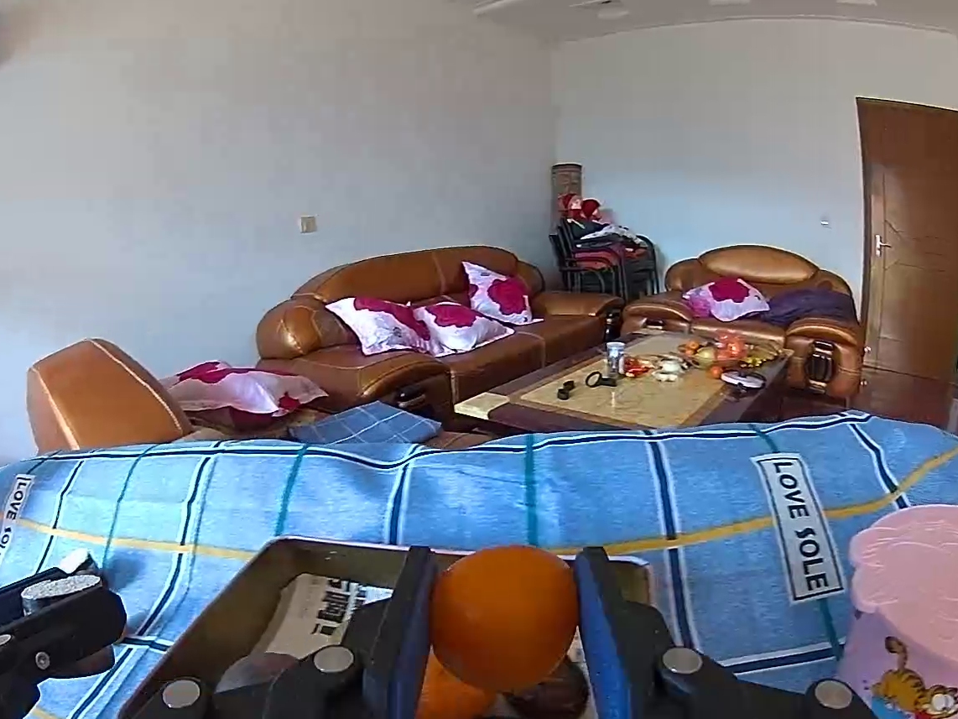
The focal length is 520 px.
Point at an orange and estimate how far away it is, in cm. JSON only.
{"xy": [507, 605], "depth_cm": 10.8}
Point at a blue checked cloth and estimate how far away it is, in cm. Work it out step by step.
Position in the image: (377, 423)
Endpoints: (309, 423), (435, 422)
Size in the image = sqrt((435 - 309)**2 + (423 - 422)**2) = 126 px
Real size ~ 37.7 cm
Depth = focal length * real size / size in the image = 520 * 37.7 / 126 = 155.6 cm
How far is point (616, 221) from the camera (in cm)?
402.6
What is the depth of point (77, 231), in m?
1.54
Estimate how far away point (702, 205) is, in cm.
358.7
